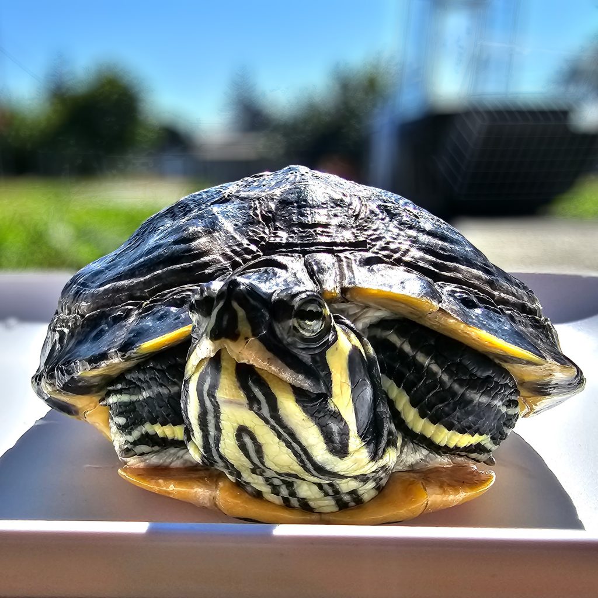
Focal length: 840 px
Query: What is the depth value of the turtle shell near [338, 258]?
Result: 20.5 centimetres.
